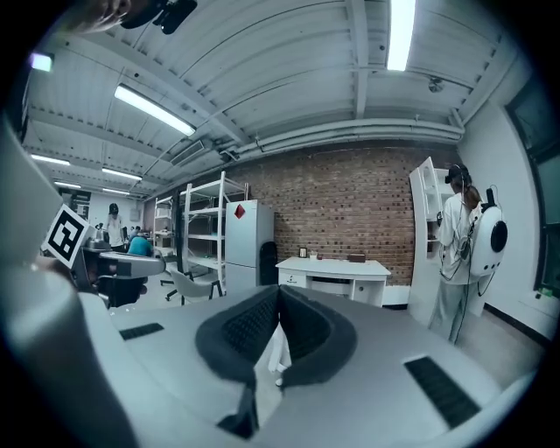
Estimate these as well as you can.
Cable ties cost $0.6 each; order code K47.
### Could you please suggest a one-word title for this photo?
Workspace

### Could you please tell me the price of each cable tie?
$0.6 each

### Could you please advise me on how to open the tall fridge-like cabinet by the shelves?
Pull the door gently and steadily.

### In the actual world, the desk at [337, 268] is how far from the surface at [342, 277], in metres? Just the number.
0.14

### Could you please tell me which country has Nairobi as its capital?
Kenya

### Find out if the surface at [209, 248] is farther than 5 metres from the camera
No.

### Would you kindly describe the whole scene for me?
This is a wide fisheye view of an indoor workspace with a brick wall, white shelving and long ceiling lights. A person wearing a large white backpack-like device stands on the right, while other people are further back on the left. Dark gripper fingers fill the lower middle of the view.

